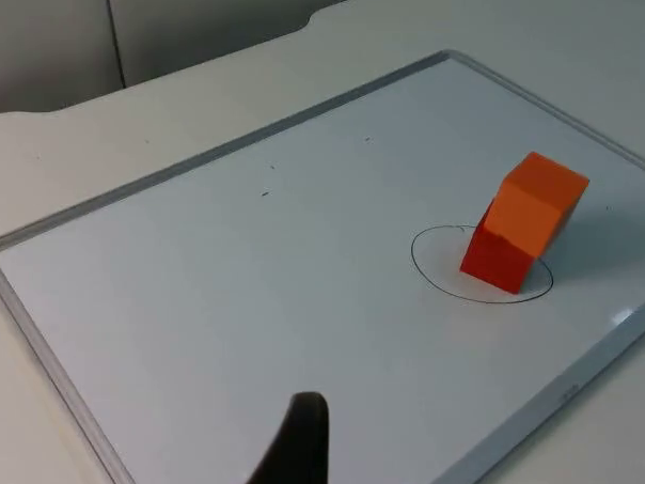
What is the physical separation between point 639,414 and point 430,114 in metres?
0.378

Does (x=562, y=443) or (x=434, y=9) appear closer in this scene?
(x=562, y=443)

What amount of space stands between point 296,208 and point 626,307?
0.293 metres

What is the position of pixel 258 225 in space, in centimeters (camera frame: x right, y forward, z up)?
(-5.7, 58.3, 1.4)

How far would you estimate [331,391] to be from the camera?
18.36 inches

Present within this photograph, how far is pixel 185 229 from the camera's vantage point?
576 millimetres

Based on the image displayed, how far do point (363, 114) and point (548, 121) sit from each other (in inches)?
8.03

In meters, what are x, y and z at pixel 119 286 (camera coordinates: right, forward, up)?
(-0.163, 0.524, -0.036)

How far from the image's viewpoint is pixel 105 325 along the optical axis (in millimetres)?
496

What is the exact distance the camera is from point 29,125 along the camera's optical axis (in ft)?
2.243

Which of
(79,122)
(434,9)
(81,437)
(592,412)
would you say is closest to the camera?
(81,437)

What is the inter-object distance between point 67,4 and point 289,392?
1.668 feet

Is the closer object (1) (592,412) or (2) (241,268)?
(1) (592,412)

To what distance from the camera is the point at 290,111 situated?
0.727m

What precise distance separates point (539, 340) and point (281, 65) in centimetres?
46.1

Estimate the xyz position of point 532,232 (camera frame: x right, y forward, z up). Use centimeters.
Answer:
(15.7, 49.3, 0.7)

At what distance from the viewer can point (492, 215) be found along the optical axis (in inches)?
19.86

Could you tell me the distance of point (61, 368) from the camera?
46.8 centimetres

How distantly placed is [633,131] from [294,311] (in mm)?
460

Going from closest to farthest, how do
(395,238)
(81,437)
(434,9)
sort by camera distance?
(81,437) < (395,238) < (434,9)

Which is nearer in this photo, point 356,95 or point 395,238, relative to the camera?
point 395,238

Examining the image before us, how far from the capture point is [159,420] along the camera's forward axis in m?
0.442

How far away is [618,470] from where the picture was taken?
1.466ft
